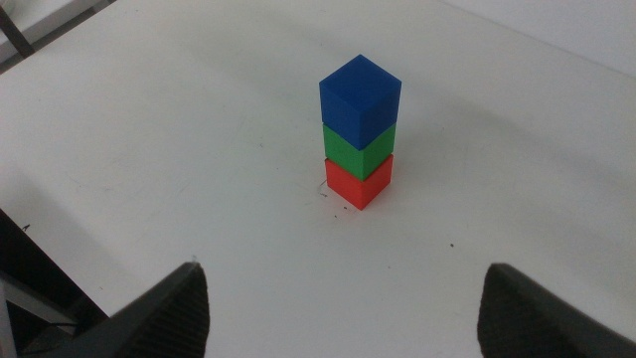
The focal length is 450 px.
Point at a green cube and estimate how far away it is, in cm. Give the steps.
Position in the image: (359, 162)
Edges: (325, 152), (392, 152)
Apparent size = 392 - 325 = 67 px
Physical size ≈ 6.5 cm
Depth = focal length × physical size / apparent size = 450 × 6.5 / 67 = 43.7 cm
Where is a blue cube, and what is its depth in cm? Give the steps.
Position in the image: (361, 89)
Edges: (328, 126), (390, 75)
Apparent size = √((390 - 328)² + (126 - 75)²) = 80 px
Physical size ≈ 7.1 cm
Depth = focal length × physical size / apparent size = 450 × 7.1 / 80 = 39.9 cm
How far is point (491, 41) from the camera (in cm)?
63.7
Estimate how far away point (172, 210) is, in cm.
49.6
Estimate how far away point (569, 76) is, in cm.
59.1
